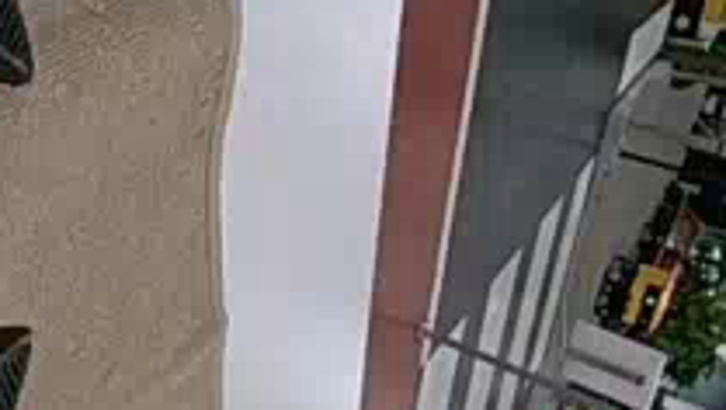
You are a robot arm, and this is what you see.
Is the distance from the camera to the spot at pixel (488,244) smaller than the distance from the camera to the spot at pixel (178,238)?
No
Which sits closer to the camera, the spot at pixel (693,314) or the spot at pixel (512,88), in this frame?
Looks like the spot at pixel (512,88).
Is the separation between the spot at pixel (609,262) and the camera under 20 m?
Yes
The spot at pixel (411,123) closer than the spot at pixel (561,234)?
Yes
How far would I have to move to get from the spot at pixel (512,88) to the spot at pixel (488,244) in a straight line?
Looks like 0.97 m.
Determine the distance from the spot at pixel (693,314) to the spot at pixel (609,262).
Roughly 1.95 m in a straight line.
